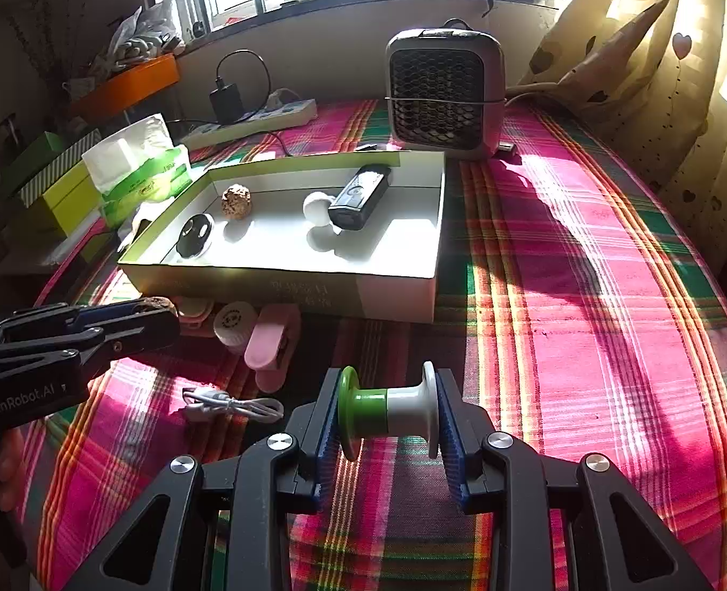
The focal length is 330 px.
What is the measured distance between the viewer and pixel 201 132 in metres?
0.490

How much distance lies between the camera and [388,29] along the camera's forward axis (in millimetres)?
453

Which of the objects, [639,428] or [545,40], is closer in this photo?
[639,428]

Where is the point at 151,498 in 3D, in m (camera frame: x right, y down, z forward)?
(-0.049, 0.045, 0.053)

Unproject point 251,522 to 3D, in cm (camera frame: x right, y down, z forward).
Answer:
(-2.3, 4.5, 5.1)

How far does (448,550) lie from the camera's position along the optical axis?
0.324 feet

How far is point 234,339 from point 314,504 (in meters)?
0.122

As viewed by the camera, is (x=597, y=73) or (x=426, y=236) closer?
(x=426, y=236)

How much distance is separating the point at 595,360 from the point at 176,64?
887 mm

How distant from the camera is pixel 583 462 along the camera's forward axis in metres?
0.060

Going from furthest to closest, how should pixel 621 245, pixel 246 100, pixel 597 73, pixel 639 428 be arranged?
pixel 246 100 → pixel 597 73 → pixel 621 245 → pixel 639 428

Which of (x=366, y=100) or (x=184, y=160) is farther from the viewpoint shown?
(x=366, y=100)

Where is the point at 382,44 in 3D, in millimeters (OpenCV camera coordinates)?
(26, -461, 476)

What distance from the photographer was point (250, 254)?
241 millimetres

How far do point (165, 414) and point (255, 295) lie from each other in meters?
0.092

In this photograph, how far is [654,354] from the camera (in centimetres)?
13.2

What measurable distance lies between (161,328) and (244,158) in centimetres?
32.6

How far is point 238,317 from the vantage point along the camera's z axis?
17.5cm

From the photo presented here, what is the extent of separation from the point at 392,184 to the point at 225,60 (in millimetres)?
578

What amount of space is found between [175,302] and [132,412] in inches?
3.07

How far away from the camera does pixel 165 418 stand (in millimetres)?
157

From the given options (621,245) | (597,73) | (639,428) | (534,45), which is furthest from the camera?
(534,45)

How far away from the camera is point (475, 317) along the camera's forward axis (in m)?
0.174
